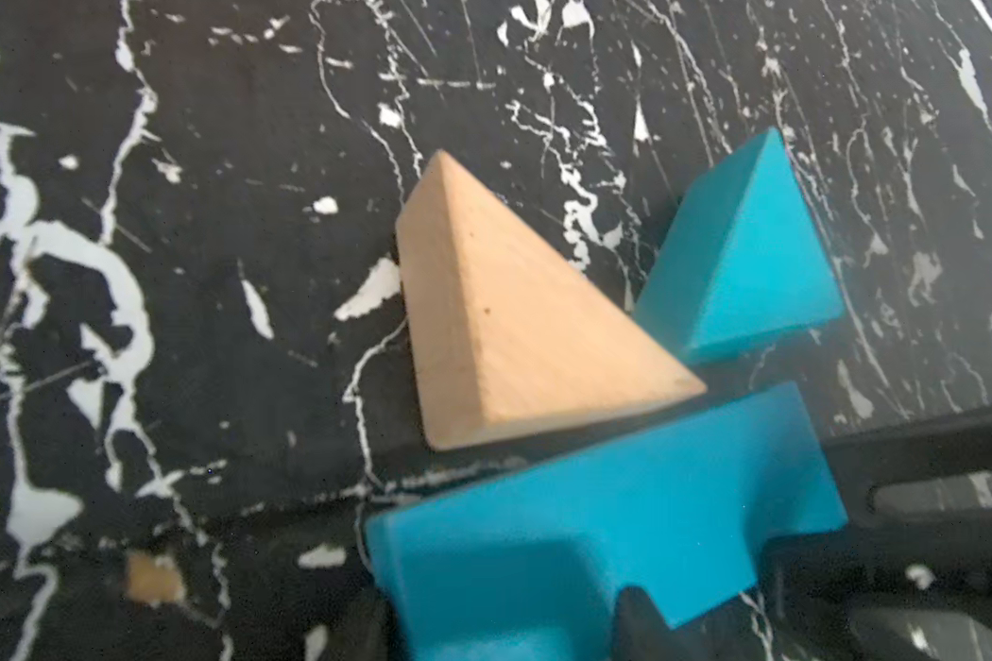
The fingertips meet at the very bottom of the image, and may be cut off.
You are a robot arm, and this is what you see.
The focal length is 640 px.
gripper-frame vertical shift to the blue bar near <608, 516> (cm; use signs: + is up):
1.4
the blue bar near <608, 516> observed depth (cm):
9.4
the blue bar near <608, 516> left-right offset from the gripper axis (cm; positive means right):
1.5
